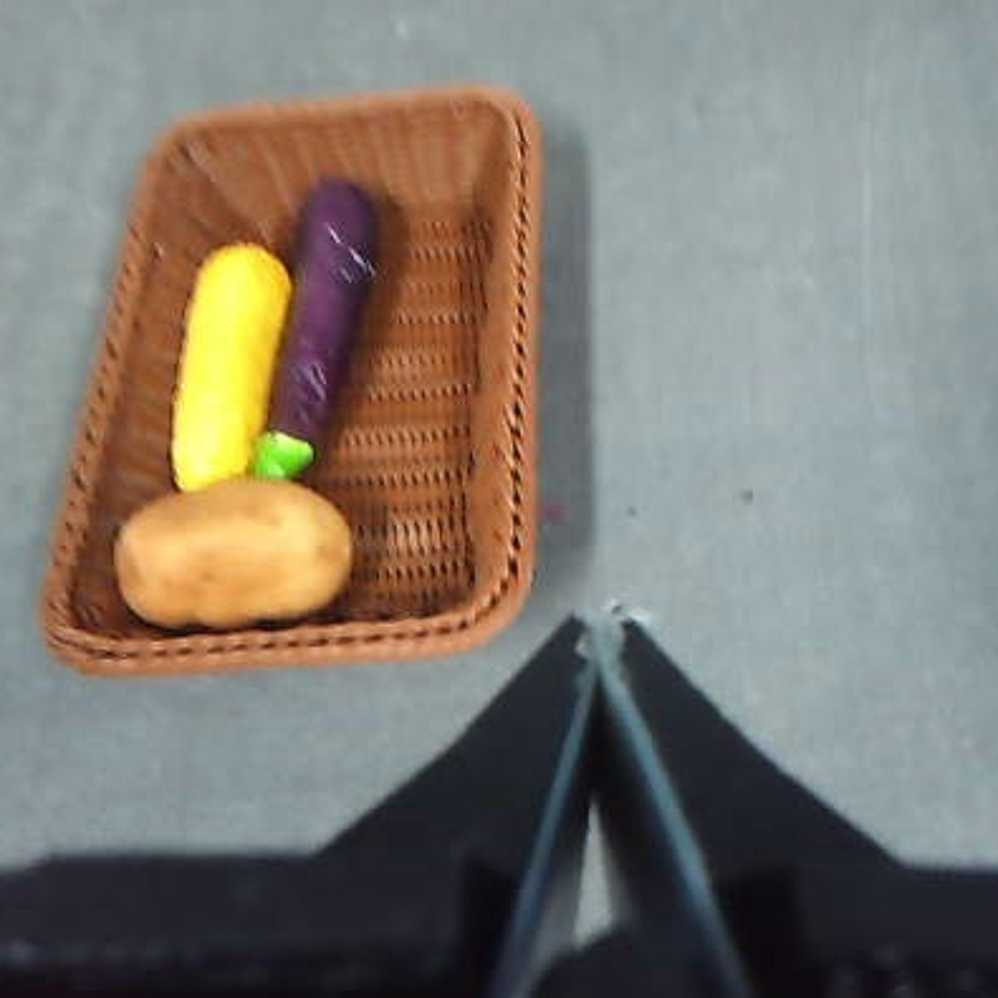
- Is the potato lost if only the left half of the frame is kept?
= no
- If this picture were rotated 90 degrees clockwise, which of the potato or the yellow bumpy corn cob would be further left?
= the potato
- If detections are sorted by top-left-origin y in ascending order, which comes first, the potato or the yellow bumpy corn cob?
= the yellow bumpy corn cob
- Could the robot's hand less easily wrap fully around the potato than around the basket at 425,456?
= no
